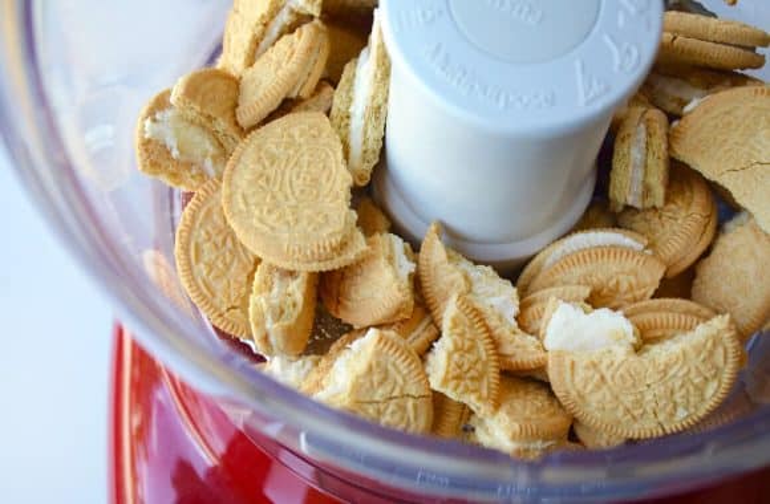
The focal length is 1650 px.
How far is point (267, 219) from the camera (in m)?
0.406
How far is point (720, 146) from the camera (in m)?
0.423
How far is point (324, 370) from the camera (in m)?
0.404
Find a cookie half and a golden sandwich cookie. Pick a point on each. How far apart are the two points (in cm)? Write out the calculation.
Cookie half: at (649, 382), depth ≈ 39.6 cm
Golden sandwich cookie: at (294, 195), depth ≈ 41.0 cm
Offset across the image ≈ 9.8 cm
Depth offset = 41.0 − 39.6 = 1.4 cm
Distance = √(offset across the image² + depth offset²) = √(9.8² + 1.4²) = 9.9 cm
